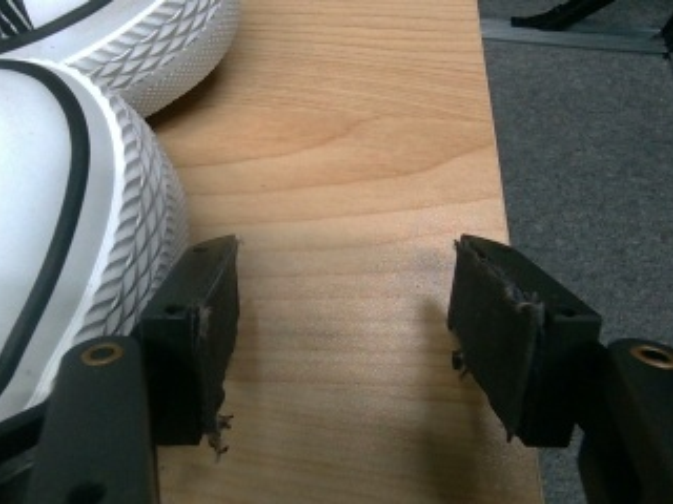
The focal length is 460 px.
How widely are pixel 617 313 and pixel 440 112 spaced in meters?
0.809

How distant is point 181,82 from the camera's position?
125 millimetres

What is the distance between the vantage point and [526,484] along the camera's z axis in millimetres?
95

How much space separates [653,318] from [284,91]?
2.860ft

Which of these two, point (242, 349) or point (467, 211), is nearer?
point (242, 349)

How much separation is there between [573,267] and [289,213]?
2.768 ft

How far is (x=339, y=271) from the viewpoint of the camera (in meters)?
0.117

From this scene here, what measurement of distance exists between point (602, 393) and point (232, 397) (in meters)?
0.070

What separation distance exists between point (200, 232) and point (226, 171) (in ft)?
0.071

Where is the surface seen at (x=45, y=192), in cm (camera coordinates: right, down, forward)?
(-4.8, -1.0, 7.2)

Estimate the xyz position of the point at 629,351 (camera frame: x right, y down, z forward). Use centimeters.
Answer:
(4.0, 1.4, 6.6)

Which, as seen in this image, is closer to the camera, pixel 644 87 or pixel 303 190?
pixel 303 190

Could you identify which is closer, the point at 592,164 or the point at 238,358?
the point at 238,358

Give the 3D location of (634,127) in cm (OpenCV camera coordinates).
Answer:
(63.8, -27.0, 103.3)

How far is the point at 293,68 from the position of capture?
0.507 feet

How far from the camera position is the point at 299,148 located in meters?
0.137

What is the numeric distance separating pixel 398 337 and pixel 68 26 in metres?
0.109

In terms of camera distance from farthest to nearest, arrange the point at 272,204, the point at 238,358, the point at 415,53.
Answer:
the point at 415,53 → the point at 272,204 → the point at 238,358

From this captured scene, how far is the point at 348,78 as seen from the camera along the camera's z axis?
153 millimetres

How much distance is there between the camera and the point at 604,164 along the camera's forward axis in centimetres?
97.3

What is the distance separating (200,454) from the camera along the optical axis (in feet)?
0.307

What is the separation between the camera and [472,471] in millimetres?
95

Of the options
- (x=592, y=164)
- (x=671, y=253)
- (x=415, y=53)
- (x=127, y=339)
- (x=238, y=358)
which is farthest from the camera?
(x=592, y=164)
